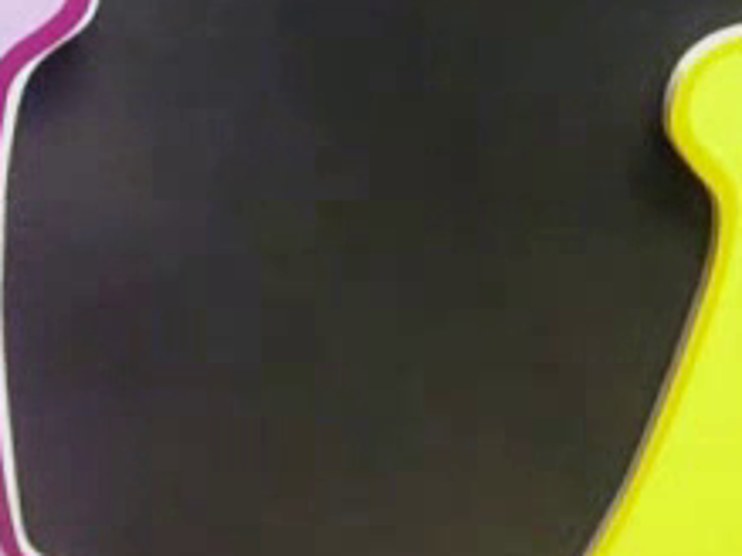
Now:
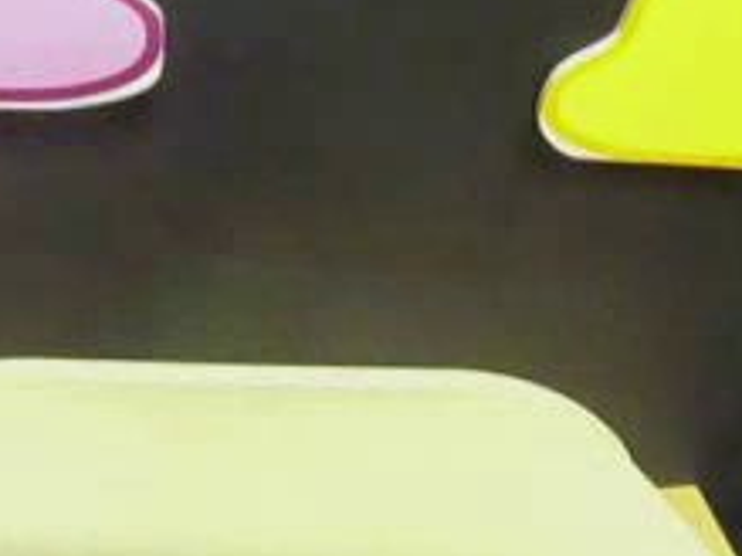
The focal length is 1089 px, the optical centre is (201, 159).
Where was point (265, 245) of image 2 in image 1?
out of view
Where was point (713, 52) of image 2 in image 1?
out of view
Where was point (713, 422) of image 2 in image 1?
out of view
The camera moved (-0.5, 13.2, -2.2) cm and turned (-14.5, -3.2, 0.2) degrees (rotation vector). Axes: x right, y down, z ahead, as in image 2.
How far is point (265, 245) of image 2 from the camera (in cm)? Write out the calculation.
In image 1: out of view, so can't triangulate
Depth by eye ≈ 45.3 cm
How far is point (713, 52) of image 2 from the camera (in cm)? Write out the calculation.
In image 1: out of view, so can't triangulate
Depth by eye ≈ 39.3 cm
